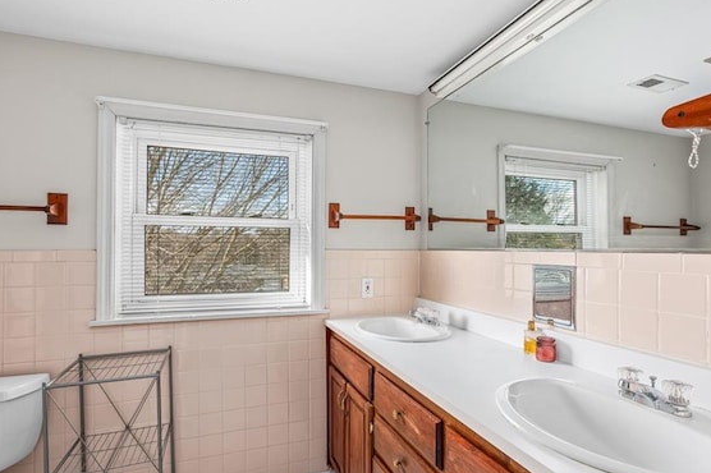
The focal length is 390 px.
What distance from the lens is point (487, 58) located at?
173 cm

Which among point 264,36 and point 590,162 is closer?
point 590,162

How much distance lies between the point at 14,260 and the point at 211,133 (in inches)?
39.9

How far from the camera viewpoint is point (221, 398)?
6.45 feet

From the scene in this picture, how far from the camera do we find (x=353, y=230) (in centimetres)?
224

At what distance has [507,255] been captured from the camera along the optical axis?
1680 millimetres

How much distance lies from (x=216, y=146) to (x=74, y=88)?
0.64m

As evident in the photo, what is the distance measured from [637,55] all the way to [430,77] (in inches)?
45.4

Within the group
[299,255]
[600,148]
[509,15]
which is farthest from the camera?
[299,255]

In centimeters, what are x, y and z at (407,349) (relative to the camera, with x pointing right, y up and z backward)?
(20, -44, -151)

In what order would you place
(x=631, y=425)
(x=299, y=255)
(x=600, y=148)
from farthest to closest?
(x=299, y=255) > (x=600, y=148) > (x=631, y=425)

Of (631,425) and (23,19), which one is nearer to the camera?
(631,425)

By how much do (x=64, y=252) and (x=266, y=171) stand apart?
39.4 inches

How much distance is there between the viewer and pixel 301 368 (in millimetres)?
2104

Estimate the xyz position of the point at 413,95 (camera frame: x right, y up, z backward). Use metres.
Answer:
(0.36, 0.86, -2.41)

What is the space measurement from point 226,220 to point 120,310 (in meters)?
0.65

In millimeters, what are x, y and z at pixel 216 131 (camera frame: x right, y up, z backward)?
(-715, 543, -2053)

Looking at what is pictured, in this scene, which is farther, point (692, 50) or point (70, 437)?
point (70, 437)

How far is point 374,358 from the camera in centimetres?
147

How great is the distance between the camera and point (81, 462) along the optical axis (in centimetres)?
177

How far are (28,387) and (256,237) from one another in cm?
113

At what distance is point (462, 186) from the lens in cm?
207

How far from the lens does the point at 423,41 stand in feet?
5.88
